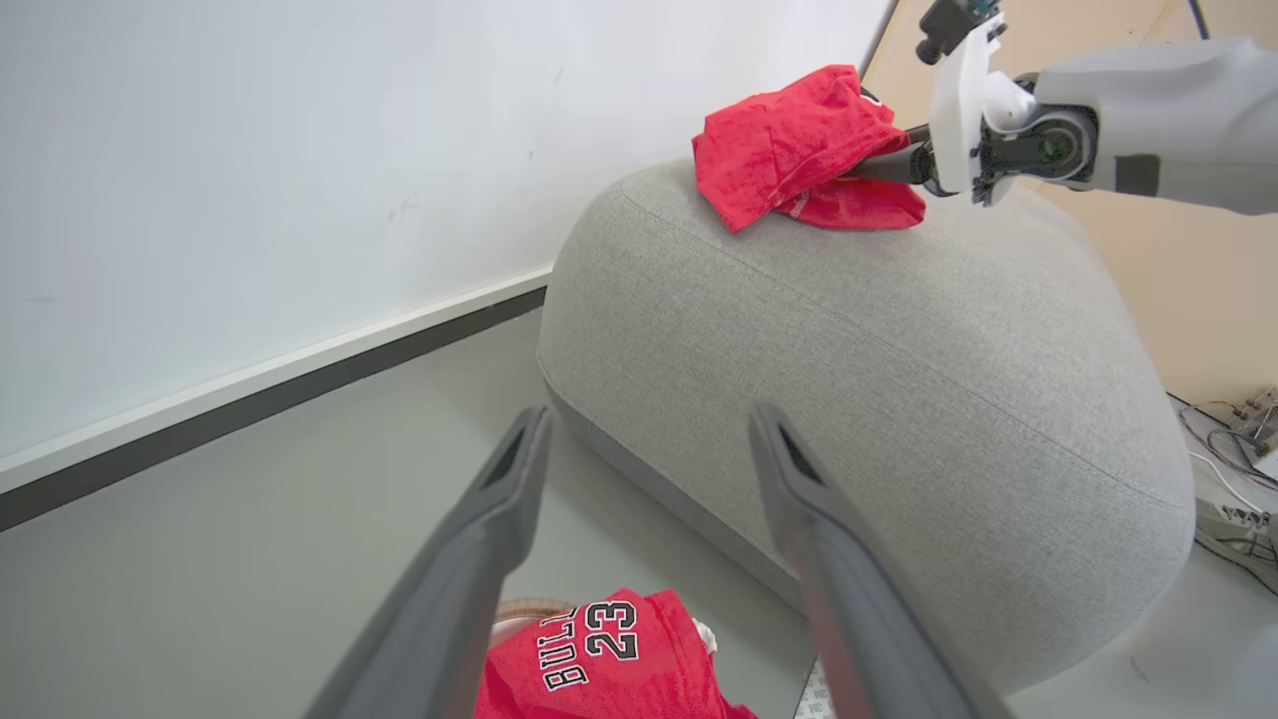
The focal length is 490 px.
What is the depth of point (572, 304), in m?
0.464
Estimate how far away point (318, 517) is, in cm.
46.1
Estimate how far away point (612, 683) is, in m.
0.269
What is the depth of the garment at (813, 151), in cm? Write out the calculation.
Real size ≈ 16.6 cm
Opposite edges: (696, 164), (908, 142)
Apparent size = √((908 - 696)² + (164 - 142)²) = 213 px
Depth = focal length × real size / apparent size = 490 × 16.6 / 213 = 38.2 cm
